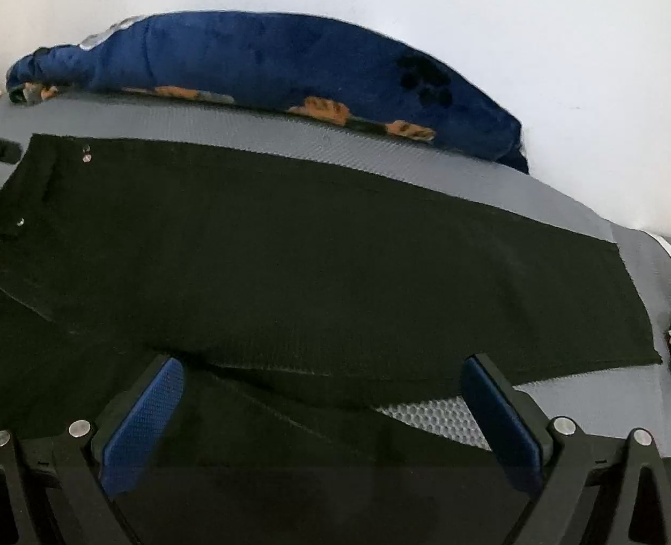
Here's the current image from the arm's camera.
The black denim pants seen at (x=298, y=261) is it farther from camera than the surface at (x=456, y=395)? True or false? true
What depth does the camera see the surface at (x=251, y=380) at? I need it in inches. approximately 6.6 in
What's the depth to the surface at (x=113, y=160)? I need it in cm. approximately 24.8 cm
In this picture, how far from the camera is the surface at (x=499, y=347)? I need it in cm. approximately 22.1 cm
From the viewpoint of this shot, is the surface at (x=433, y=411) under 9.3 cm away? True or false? false
